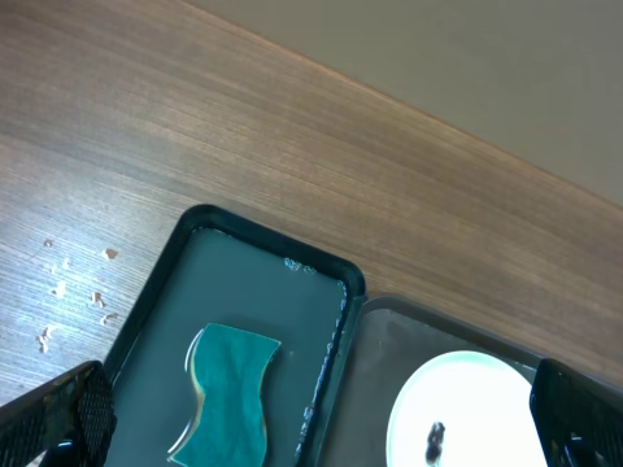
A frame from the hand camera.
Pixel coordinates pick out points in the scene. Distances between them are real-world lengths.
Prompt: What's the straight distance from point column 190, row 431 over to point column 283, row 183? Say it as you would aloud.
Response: Twenty-six centimetres

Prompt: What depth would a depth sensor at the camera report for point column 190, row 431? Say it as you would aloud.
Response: Thirty-four centimetres

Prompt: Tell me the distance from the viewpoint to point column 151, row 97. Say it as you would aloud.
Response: Forty-eight centimetres

